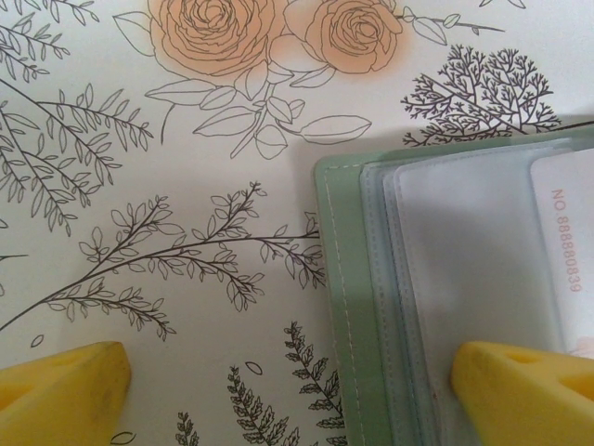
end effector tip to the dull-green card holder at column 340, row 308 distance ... 1.5 cm
